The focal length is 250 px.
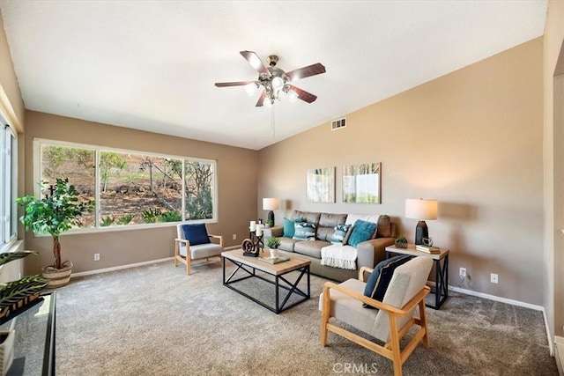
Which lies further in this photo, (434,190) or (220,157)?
(220,157)

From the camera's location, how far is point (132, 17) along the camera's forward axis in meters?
2.19

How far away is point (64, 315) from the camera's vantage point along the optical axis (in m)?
2.76

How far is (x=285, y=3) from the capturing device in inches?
85.6

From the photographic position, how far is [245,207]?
641cm

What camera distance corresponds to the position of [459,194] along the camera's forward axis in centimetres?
344

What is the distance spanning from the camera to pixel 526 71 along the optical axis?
2.95 meters

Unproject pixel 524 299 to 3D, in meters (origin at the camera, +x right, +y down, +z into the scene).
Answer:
(2.91, 1.34, 2.98)

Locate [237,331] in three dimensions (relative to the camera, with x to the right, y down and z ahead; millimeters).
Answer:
(-443, 1430, 2473)

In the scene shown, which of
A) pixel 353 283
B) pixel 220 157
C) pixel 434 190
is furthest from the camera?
pixel 220 157

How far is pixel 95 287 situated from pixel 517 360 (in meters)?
4.88

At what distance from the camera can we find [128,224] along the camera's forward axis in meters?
4.64

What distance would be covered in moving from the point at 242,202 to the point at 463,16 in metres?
5.23

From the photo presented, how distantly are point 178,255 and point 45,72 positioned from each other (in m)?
3.21

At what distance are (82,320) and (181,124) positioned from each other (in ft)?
10.7

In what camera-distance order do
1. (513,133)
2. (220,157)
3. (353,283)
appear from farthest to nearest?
(220,157), (513,133), (353,283)

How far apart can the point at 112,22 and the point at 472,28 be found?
11.8 feet

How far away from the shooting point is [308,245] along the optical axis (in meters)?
4.22

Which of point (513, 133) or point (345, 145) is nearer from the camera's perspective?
point (513, 133)

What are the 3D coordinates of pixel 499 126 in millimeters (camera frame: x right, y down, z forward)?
(2746, -780, 3141)

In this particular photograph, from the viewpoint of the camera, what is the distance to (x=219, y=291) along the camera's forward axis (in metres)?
3.45

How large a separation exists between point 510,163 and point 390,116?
1.73 metres
